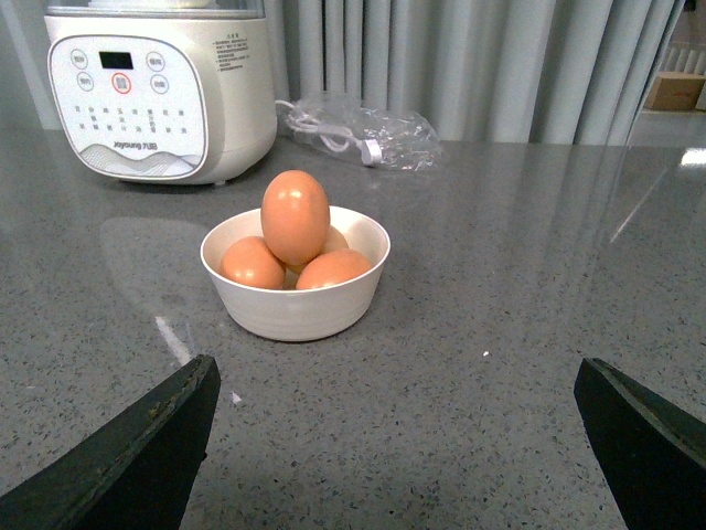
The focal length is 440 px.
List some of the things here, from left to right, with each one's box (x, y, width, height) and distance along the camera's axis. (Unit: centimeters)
1. white kitchen appliance: [45, 0, 232, 184], 40.5 cm
2. white bowl: [201, 206, 190, 135], 24.6 cm
3. brown egg: [221, 236, 64, 53], 27.4 cm
4. brown egg: [260, 170, 70, 96], 26.0 cm
5. clear plastic bag: [278, 92, 165, 79], 60.6 cm
6. brown egg: [287, 226, 62, 49], 30.4 cm
7. brown egg: [296, 248, 76, 41], 26.3 cm

